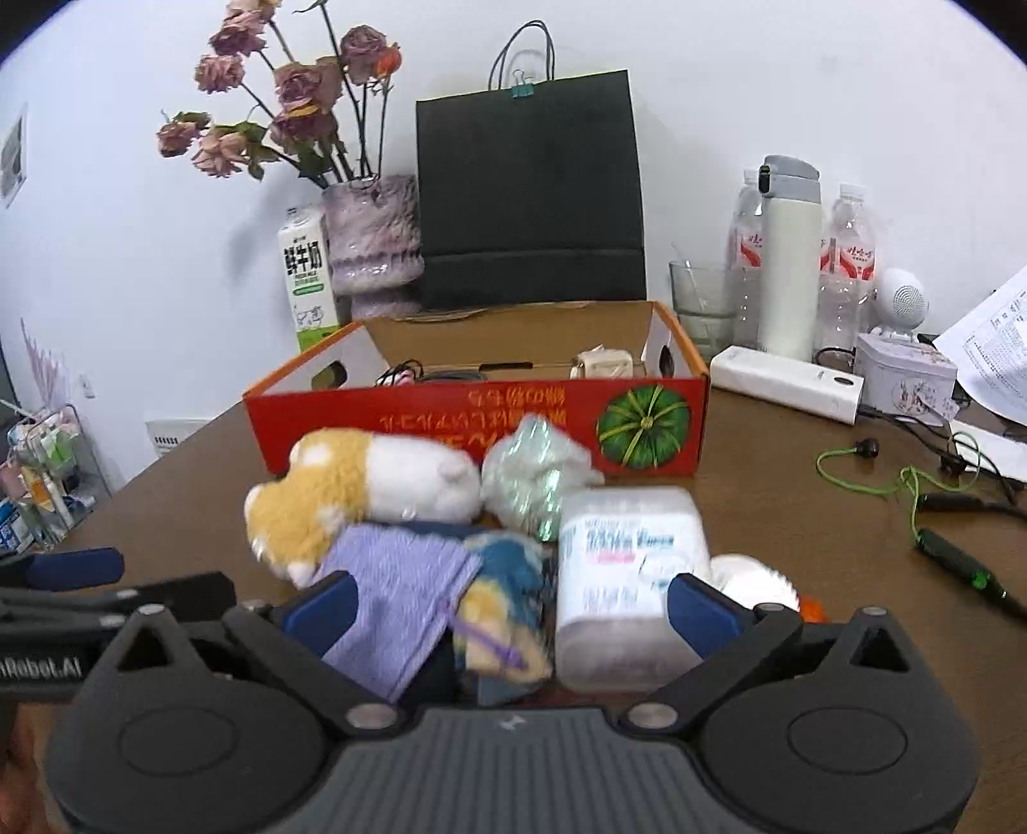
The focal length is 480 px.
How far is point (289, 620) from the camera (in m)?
0.092
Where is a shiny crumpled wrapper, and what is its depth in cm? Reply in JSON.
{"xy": [533, 475], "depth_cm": 23.9}
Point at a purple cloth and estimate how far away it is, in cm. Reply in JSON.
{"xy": [398, 591], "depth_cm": 17.9}
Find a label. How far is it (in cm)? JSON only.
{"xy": [617, 578], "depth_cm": 17.1}
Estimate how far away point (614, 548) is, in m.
0.185
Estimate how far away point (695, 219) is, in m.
0.506
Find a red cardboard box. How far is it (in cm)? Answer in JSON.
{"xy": [450, 430], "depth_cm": 30.6}
